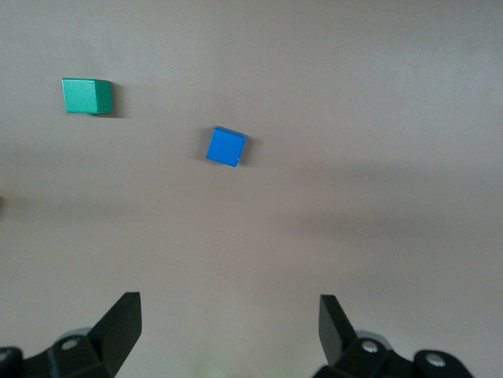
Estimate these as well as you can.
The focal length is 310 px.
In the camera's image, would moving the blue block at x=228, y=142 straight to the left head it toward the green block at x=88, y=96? Yes.
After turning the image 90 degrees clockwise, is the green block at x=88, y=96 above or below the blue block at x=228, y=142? Above.
